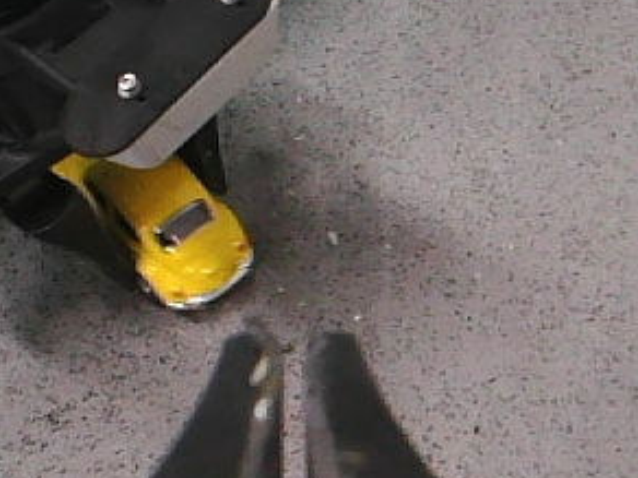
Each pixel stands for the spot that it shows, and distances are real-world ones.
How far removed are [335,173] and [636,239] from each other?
0.130 m

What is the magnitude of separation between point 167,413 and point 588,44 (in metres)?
0.268

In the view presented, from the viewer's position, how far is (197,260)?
41.7 cm

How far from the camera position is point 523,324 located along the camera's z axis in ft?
1.412

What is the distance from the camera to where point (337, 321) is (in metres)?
0.433

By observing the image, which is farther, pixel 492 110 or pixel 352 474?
pixel 492 110

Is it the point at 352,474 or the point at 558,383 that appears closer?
the point at 352,474

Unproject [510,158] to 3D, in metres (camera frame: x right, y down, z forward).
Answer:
(0.085, -0.036, 0.479)

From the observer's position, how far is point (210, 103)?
1.057ft

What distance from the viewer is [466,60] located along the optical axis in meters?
0.515

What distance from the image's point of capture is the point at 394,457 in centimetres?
8.7

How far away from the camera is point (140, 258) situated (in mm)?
422

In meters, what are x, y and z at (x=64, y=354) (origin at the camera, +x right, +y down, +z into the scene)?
(-0.101, 0.045, 0.427)

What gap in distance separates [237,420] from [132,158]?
23.0 cm

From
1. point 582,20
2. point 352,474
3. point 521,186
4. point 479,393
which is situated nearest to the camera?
point 352,474

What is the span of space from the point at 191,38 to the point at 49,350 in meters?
0.169

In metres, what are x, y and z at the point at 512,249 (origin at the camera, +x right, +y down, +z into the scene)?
(0.080, 0.004, 0.450)

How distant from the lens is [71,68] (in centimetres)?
31.3

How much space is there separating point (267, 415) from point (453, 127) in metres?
0.406

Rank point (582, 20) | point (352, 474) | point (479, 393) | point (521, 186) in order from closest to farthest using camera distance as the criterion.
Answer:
point (352, 474) → point (479, 393) → point (521, 186) → point (582, 20)

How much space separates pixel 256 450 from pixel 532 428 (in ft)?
1.086

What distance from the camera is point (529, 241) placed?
45.3cm

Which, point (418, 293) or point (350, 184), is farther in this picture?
point (350, 184)
